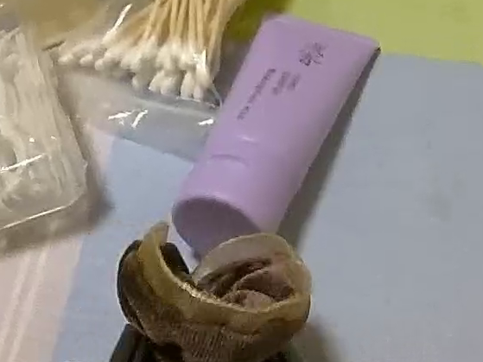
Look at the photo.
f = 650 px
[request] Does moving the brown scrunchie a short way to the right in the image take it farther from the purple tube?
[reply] no
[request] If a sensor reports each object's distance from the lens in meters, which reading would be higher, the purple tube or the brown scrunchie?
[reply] the purple tube
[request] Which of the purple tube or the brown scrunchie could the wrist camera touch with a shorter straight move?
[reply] the brown scrunchie
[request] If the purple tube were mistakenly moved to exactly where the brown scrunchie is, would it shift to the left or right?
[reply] left
